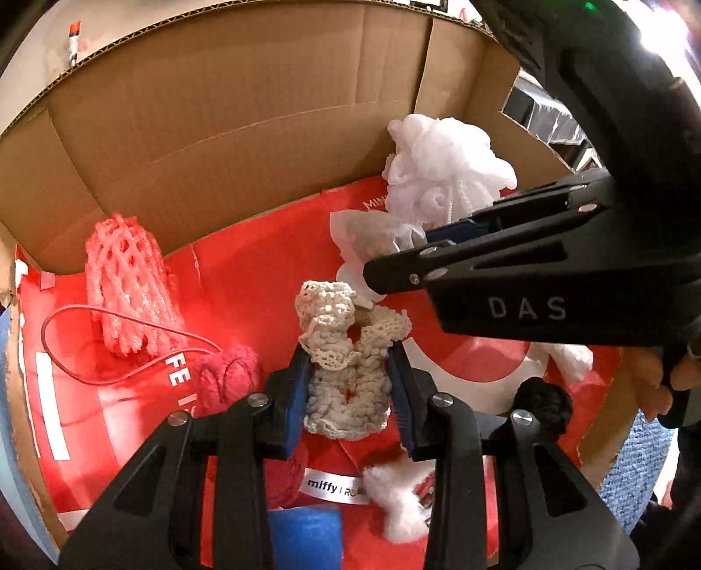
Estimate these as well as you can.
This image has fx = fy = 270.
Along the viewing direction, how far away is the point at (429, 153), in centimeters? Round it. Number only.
14
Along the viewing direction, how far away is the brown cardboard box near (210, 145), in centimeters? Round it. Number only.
11
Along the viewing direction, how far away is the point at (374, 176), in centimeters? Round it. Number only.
20
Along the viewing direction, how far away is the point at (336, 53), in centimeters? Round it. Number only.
10
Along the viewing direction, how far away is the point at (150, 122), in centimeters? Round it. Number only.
8
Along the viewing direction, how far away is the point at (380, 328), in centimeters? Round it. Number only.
11
